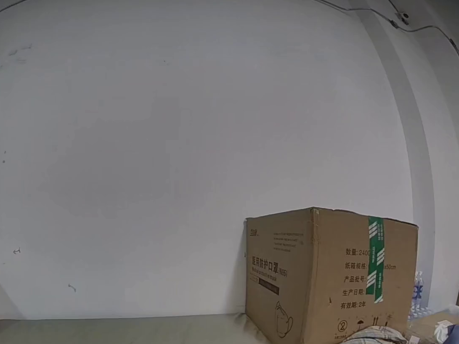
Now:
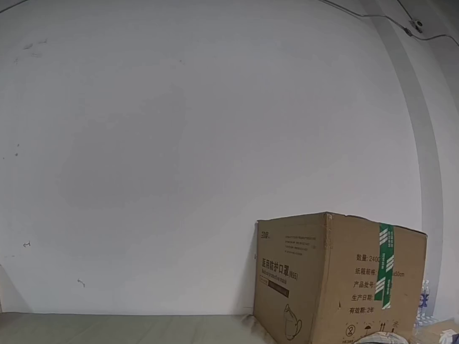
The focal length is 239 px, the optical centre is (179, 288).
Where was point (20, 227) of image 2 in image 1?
[10, 234]
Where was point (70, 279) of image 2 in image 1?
[61, 284]
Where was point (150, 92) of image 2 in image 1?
[135, 94]
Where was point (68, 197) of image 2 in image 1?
[56, 202]
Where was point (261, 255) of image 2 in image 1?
[251, 253]
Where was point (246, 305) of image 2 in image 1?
[238, 304]
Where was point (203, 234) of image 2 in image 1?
[192, 234]
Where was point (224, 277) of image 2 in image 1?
[214, 276]
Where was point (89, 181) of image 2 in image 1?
[76, 185]
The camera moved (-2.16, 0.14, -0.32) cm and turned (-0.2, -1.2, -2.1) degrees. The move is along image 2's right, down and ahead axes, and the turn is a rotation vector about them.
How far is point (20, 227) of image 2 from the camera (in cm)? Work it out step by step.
In image 1: (10, 234)
Lens distortion: too large to triangulate
Estimated depth: about 113.4 cm
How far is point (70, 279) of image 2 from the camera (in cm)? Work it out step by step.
In image 1: (61, 284)
Lens distortion: too large to triangulate
Estimated depth: about 120.8 cm
